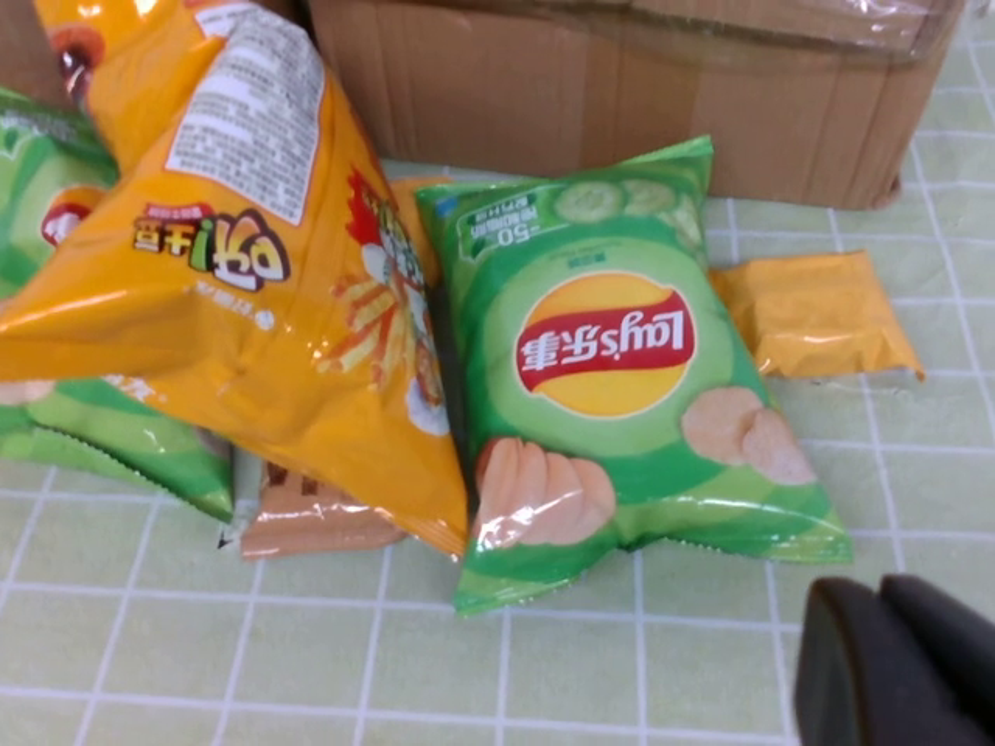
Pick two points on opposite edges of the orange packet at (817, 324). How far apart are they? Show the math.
True span ≈ 5.3 cm
Endpoints: (811, 256), (822, 374)
Apparent span = √((822 − 811)² + (374 − 256)²) = 119 px
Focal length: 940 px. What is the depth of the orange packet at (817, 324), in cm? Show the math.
Distance = focal length × true span ÷ apparent span = 940 × 5.3 ÷ 119 = 41.9 cm
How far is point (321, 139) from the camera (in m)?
0.313
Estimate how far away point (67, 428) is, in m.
0.344
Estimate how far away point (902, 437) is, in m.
0.385
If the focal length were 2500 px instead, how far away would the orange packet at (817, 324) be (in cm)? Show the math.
Distance = focal length × true span ÷ apparent span = 2500 × 5.3 ÷ 119 = 111.3 cm
